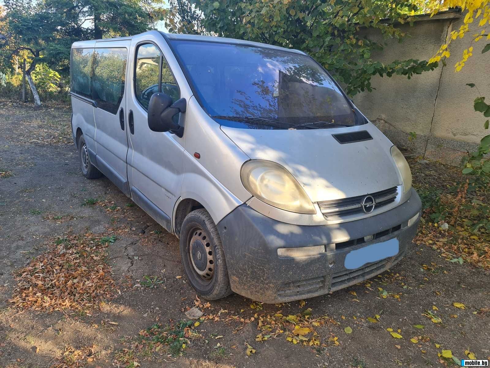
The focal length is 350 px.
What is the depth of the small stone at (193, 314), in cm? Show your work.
Edge pixels: (185, 312), (203, 312)
Real size ≈ 13.7 cm
Size in pixels = 203 - 185 = 18 px
Depth = focal length × real size / size in pixels = 350 × 13.7 / 18 = 266.4 cm
